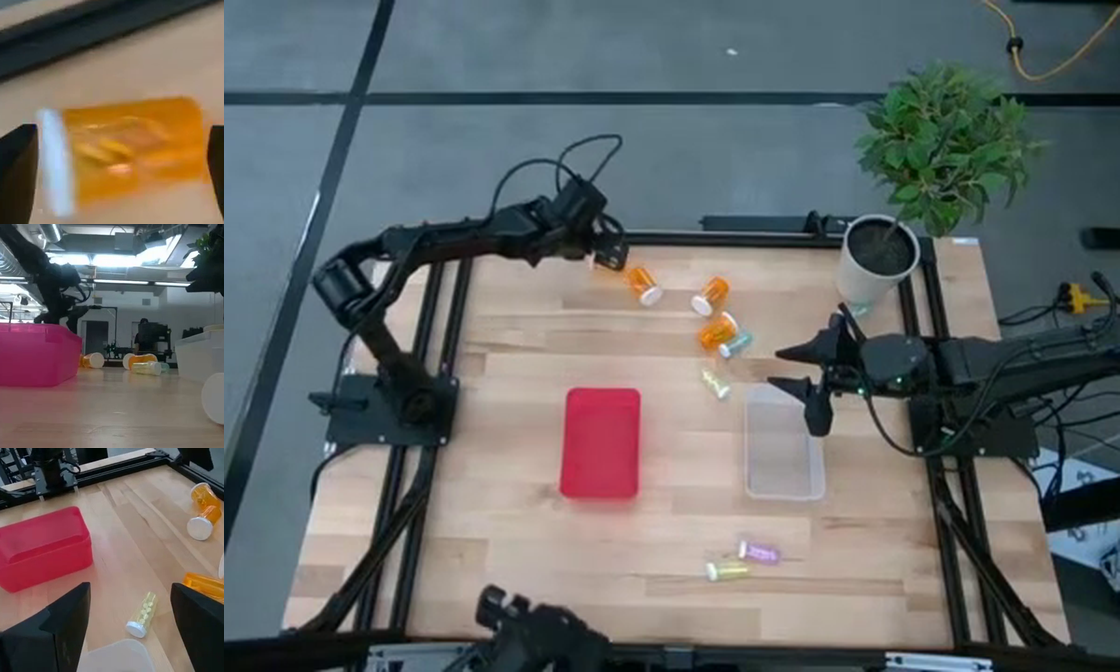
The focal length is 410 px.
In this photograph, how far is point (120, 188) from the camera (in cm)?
15.9

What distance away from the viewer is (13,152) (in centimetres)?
8.8

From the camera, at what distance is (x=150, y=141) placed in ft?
0.53

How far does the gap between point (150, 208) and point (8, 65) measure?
0.308 ft

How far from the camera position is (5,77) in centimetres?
19.2

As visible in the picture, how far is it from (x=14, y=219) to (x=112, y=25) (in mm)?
127

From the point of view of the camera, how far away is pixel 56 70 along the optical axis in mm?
198

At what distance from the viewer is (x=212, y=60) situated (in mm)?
213

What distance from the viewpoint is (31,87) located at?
0.20 meters

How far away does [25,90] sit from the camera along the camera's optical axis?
194 mm

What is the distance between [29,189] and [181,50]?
0.447 ft

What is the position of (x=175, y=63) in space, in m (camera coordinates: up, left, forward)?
(0.025, -0.032, 0.209)

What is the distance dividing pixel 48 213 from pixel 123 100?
0.209ft

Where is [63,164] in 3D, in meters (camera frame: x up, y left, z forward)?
(-0.019, 0.019, 0.153)

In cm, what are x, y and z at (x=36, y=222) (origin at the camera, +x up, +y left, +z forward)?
(-4.9, 3.4, 18.5)

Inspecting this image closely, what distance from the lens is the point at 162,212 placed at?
19.5cm
